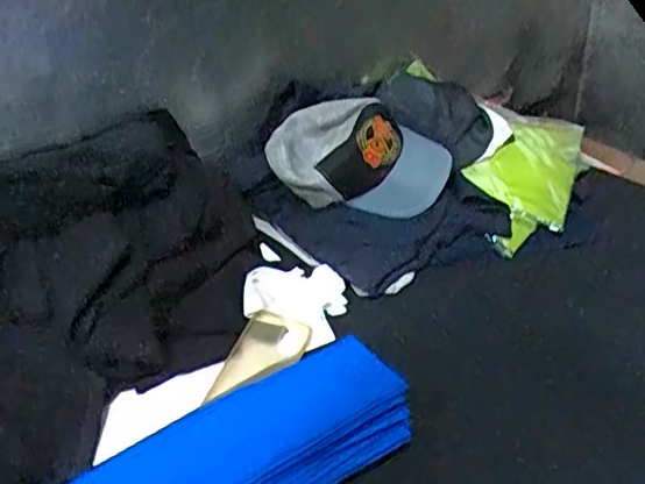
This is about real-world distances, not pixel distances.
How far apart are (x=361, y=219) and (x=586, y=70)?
0.687 meters

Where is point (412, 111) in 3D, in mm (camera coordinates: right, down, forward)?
(133, -194, 1006)

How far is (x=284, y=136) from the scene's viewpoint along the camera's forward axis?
95.2 centimetres

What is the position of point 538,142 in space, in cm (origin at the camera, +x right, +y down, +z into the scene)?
(32.8, -15.1, 103.3)

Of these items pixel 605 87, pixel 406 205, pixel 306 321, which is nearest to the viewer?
pixel 306 321

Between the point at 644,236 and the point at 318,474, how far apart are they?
56.6 centimetres

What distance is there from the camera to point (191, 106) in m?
0.813

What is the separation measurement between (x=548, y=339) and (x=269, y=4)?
545 mm

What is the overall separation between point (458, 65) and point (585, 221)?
1.344 feet

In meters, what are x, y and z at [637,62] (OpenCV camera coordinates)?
(0.611, -0.349, 1.320)

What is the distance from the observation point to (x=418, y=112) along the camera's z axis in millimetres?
1009

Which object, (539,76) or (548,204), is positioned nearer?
(548,204)

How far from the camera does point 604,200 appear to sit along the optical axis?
962 millimetres

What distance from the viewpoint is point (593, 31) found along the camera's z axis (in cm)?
130.1

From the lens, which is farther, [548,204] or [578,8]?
[578,8]

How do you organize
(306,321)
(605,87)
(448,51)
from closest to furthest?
1. (306,321)
2. (448,51)
3. (605,87)

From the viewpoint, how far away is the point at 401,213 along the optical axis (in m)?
0.918

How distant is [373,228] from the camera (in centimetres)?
91.6

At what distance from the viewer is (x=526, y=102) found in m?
1.307

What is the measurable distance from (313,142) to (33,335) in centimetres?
44.0

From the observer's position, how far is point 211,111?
86.0cm

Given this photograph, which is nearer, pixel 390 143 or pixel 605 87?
pixel 390 143

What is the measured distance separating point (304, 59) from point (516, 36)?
0.497 m
